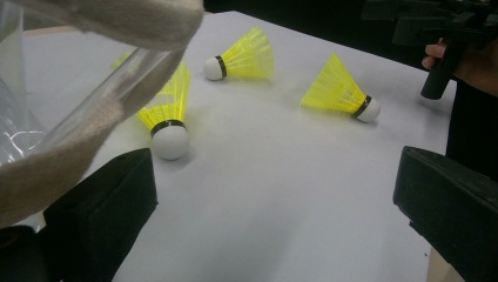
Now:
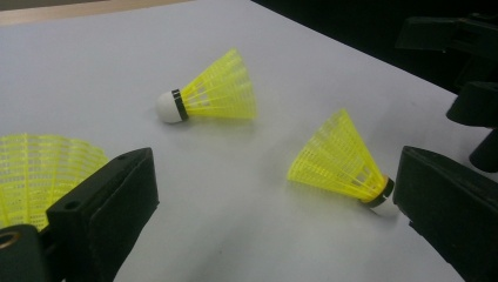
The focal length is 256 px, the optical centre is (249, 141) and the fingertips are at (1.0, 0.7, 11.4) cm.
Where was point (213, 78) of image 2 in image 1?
[244, 44]
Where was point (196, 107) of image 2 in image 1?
[233, 66]
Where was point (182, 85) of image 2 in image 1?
[221, 53]
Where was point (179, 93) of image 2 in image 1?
[220, 57]
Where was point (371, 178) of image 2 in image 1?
[355, 93]
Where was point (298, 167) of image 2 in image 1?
[307, 96]
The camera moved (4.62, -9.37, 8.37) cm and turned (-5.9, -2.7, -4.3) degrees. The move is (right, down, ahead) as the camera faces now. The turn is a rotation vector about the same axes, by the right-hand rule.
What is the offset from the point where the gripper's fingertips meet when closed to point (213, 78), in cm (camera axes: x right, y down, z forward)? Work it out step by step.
Match in image 1: (244, 44)
Lens distortion: small
With the camera's turn undone = (244, 44) rotated by (5.9, 2.7, 4.3) degrees = (265, 13)
Disparity in y = 13 - 78 = -65 px
Pixels from centre = 13 - 141 = -128 px
Depth = (focal length × move down - pixels from centre × move ahead) / disparity = (256 × (-9.37) - (-128) × 8.37) / (-65) = (-2398.72 - (-1071.36)) / (-65) = -1327.36 / (-65) = 20.4 cm
Right of the camera = (x - centre x) × depth / focal length = (213 - 249) × 20.4 / 256 = -2.9 cm
Down from the camera = (y - centre y) × depth / focal length = (78 - 141) × 20.4 / 256 = -5.0 cm
From the fingertips = (right, down, depth) - fingertips = (-2.9, -5.0, 20.4) - (1.0, 0.7, 11.4) = (-3.9, -5.7, 9.0) cm
Would closing now pinch that exact spot? no
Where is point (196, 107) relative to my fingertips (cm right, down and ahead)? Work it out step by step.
Match in image 1: (233, 66)
Lens distortion: small
With the camera's turn undone = (233, 66) rotated by (5.9, 2.7, 4.3) degrees = (252, 36)
Disparity in y = 36 - 107 = -71 px
Pixels from centre = 36 - 141 = -105 px
Depth = (focal length × move down - pixels from centre × move ahead) / disparity = (256 × (-9.37) - (-105) × 8.37) / (-71) = (-2398.72 - (-878.85)) / (-71) = -1519.87 / (-71) = 21.4 cm
Right of the camera = (x - centre x) × depth / focal length = (196 - 249) × 21.4 / 256 = -4.4 cm
Down from the camera = (y - centre y) × depth / focal length = (107 - 141) × 21.4 / 256 = -2.8 cm
From the fingertips = (right, down, depth) - fingertips = (-4.4, -2.8, 21.4) - (1.0, 0.7, 11.4) = (-5.4, -3.5, 10.0) cm
Would closing now pinch that exact spot? no
